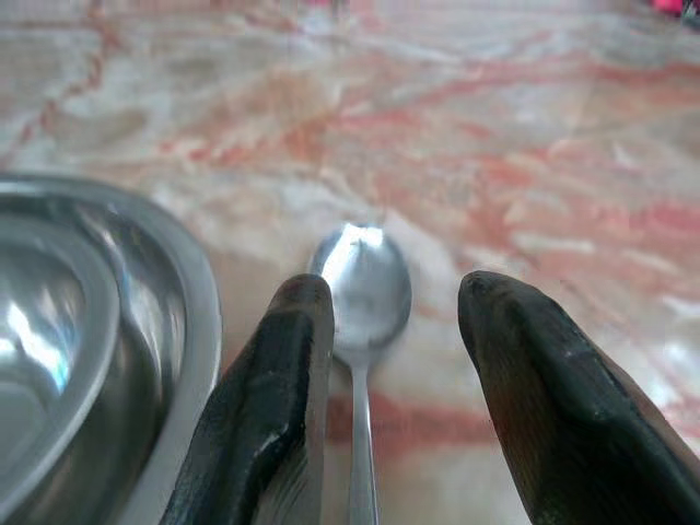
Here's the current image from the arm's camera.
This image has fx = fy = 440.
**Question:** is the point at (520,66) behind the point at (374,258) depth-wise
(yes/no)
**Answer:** Yes.

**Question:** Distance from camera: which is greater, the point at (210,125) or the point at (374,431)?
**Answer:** The point at (210,125).

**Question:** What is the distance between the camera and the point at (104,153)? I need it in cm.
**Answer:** ~26.0 centimetres.

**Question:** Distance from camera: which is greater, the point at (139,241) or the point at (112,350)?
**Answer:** The point at (139,241).

